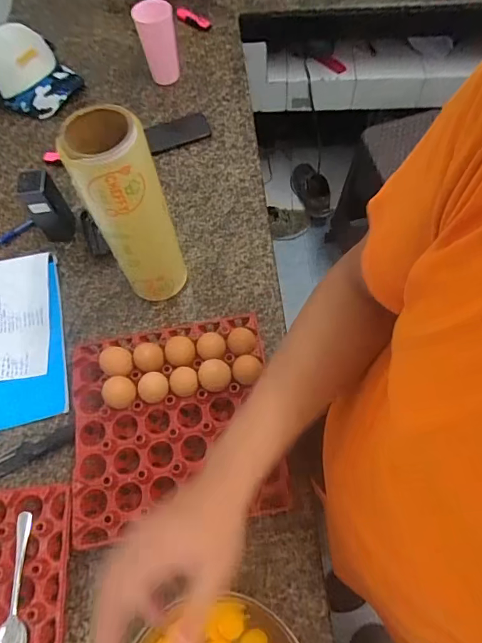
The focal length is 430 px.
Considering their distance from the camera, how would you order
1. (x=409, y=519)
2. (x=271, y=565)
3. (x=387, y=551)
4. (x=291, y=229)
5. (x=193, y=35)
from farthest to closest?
(x=291, y=229) → (x=193, y=35) → (x=271, y=565) → (x=387, y=551) → (x=409, y=519)

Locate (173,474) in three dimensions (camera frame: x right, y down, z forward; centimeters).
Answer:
(-9.0, 20.5, 58.0)

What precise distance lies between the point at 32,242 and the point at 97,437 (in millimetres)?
408

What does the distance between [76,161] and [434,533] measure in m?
0.481

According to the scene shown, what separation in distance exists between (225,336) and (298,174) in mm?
1430

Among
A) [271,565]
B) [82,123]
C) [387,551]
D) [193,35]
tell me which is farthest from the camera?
[193,35]

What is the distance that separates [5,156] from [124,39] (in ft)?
1.425

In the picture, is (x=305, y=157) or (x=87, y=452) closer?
(x=87, y=452)

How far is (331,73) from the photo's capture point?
1.321 metres

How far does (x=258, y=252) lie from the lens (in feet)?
2.597

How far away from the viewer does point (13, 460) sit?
2.117ft

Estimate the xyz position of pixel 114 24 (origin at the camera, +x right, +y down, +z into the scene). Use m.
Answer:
(-0.322, -0.753, 1.101)

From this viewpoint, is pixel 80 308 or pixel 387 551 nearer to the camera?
pixel 387 551

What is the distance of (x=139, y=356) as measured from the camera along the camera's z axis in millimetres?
640

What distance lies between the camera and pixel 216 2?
46.81 inches

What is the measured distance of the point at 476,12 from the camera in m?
1.173

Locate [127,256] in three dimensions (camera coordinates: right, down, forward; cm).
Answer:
(-16.4, -9.4, 62.8)

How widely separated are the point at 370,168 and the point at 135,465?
137.3 centimetres

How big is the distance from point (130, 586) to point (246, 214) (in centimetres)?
64.2

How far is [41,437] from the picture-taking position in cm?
65.9

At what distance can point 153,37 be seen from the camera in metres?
0.922

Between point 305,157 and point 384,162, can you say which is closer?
point 384,162

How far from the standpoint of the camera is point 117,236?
58.8cm
